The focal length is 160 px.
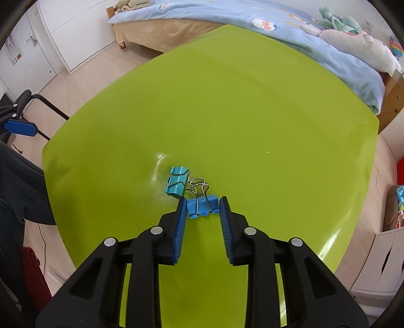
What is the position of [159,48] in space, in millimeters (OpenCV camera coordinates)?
(-245, -669, 698)

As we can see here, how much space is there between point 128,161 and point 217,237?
11.7cm

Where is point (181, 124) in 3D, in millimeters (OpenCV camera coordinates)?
(-22, -44, 168)

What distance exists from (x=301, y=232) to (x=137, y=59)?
4.514ft

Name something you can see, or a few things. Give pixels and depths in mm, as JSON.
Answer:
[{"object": "darker blue clip", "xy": [202, 208], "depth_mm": 123}, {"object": "lime-green table", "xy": [252, 113], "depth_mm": 170}, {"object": "teal clip", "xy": [176, 180], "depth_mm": 133}]

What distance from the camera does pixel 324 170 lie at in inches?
5.45

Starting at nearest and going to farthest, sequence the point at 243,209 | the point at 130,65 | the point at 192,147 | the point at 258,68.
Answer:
1. the point at 243,209
2. the point at 192,147
3. the point at 258,68
4. the point at 130,65

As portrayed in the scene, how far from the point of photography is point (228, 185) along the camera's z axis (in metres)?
0.138

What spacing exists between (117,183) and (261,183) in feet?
0.465

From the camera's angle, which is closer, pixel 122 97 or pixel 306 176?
pixel 306 176

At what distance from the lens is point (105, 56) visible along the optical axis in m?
1.123

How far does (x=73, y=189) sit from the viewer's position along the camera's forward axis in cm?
14.0

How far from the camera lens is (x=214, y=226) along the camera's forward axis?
124 mm

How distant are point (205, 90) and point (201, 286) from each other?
0.220 metres

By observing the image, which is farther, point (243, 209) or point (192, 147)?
point (192, 147)

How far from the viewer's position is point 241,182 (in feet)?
0.455

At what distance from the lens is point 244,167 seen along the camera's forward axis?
144 millimetres

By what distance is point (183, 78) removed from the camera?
0.669 ft
